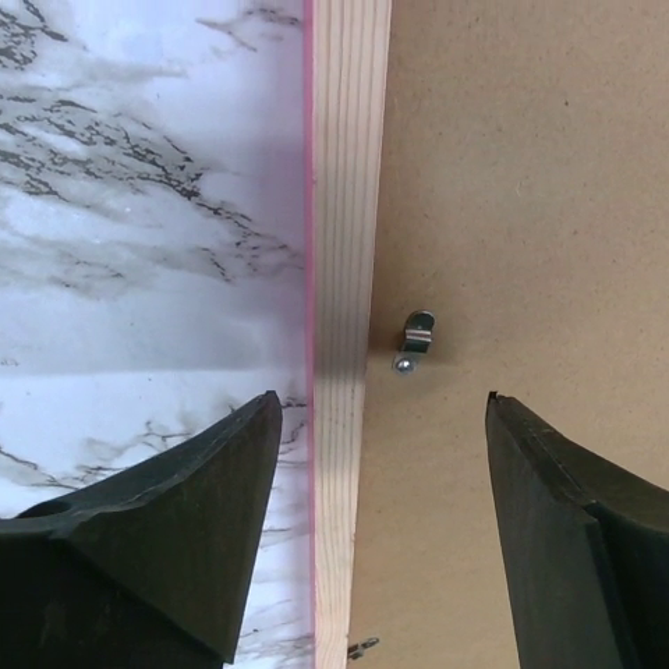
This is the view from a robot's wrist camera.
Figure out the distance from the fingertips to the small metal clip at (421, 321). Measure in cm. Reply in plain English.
The fingertips are 2.7 cm from the small metal clip at (421, 321).

